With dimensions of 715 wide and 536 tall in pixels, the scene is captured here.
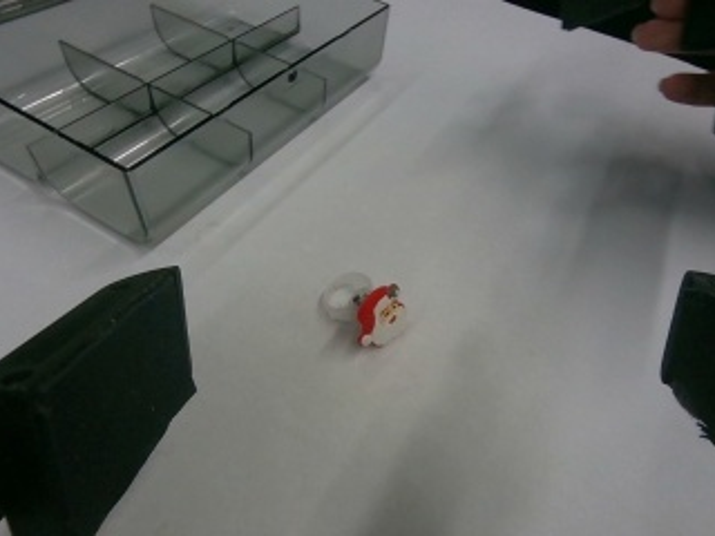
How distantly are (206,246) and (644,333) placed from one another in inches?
7.45

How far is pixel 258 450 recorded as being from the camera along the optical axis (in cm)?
15.7

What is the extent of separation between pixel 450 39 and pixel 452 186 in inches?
6.31

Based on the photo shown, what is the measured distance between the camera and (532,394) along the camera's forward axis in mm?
178

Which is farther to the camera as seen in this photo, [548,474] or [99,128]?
[99,128]

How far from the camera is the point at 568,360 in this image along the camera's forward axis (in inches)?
7.42

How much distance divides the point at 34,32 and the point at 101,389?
0.794 ft

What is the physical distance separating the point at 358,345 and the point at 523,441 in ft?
0.223

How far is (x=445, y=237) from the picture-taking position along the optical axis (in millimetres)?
224

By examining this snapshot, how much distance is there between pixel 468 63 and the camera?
32.7 centimetres

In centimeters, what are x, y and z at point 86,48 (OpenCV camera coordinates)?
(-14.2, -11.5, 25.9)

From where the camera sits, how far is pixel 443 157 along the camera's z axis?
0.262m

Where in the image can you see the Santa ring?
(376, 313)

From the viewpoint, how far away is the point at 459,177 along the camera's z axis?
25.2 centimetres

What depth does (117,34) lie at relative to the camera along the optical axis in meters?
0.271

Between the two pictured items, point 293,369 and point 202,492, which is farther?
point 293,369

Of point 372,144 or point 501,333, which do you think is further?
point 372,144

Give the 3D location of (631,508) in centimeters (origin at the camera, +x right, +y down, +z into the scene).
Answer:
(9.0, 7.9, 15.5)
